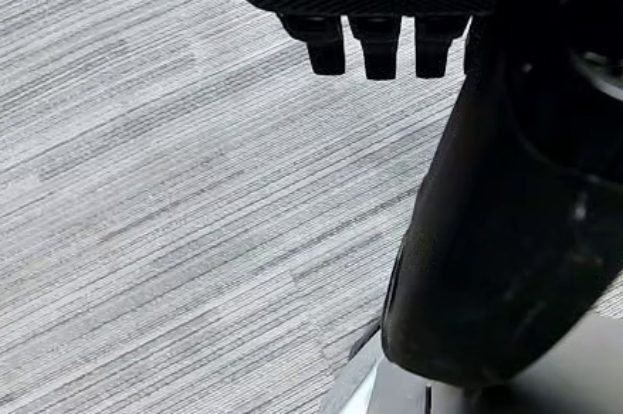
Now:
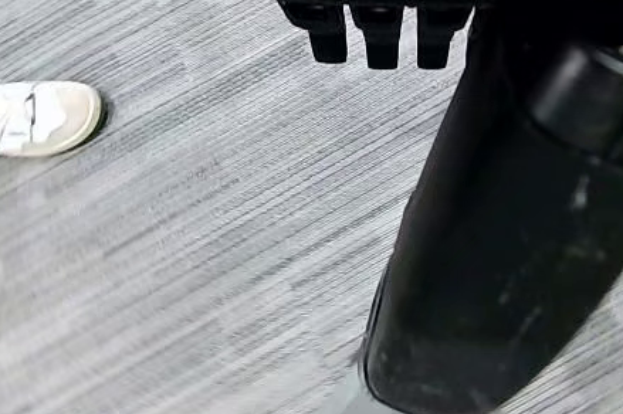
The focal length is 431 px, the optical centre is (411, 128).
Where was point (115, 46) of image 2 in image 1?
[125, 32]
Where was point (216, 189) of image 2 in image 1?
[221, 179]
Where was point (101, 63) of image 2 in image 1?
[109, 48]
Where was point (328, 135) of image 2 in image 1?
[335, 132]
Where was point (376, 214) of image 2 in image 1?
[379, 211]
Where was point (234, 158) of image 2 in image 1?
[241, 149]
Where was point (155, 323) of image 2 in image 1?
[151, 311]
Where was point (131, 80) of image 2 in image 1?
[139, 67]
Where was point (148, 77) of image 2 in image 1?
[157, 65]
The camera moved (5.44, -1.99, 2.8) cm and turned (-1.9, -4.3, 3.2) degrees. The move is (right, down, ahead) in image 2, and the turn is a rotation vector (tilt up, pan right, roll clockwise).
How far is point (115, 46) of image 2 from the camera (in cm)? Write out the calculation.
Same point in image 1: (125, 32)
Lens distortion: small
With the camera's turn undone = (125, 32) rotated by (1.9, 4.3, -3.2) degrees = (163, 36)
Disparity in x = 163 - 115 = 48 px
Pixels from centre = 163 - 411 = -248 px
Depth = (focal length · move right - pixels from centre · move ahead) / disparity = (431 · 5.44 - (-248) · 2.8) / 48 = (2344.64 - (-694.4)) / 48 = 3039.04 / 48 = 63.3 cm
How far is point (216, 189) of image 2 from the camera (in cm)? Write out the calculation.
Same point in image 1: (221, 179)
Lens distortion: small
With the camera's turn undone = (221, 179) rotated by (1.9, 4.3, -3.2) degrees = (262, 173)
Disparity in x = 262 - 216 = 46 px
Pixels from centre = 262 - 411 = -149 px
Depth = (focal length · move right - pixels from centre · move ahead) / disparity = (431 · 5.44 - (-149) · 2.8) / 46 = (2344.64 - (-417.2)) / 46 = 2761.84 / 46 = 60.0 cm
